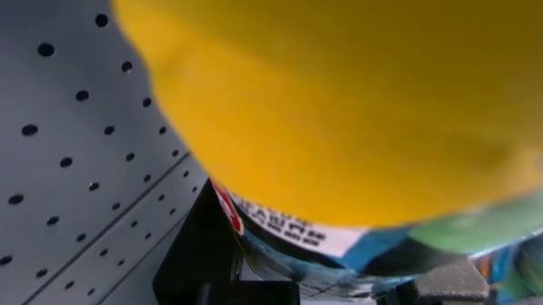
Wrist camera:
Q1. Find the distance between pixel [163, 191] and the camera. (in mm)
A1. Roughly 211 mm from the viewpoint.

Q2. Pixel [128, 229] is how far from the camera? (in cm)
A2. Maybe 20.1 cm.

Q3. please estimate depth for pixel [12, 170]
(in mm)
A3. I'd estimate 126 mm.

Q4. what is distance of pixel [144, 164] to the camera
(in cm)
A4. It's roughly 18.5 cm from the lens.

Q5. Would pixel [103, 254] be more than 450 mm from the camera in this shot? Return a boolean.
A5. false

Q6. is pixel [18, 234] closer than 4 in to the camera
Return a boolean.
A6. false

